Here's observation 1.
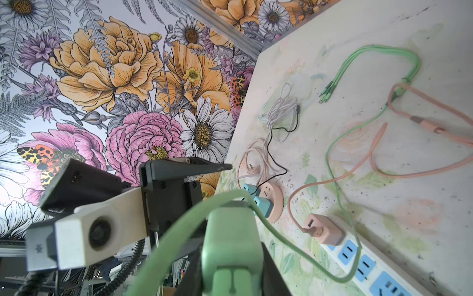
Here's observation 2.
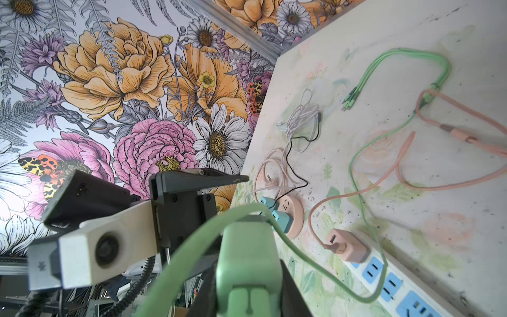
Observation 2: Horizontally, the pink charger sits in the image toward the right.
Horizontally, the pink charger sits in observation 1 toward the right.
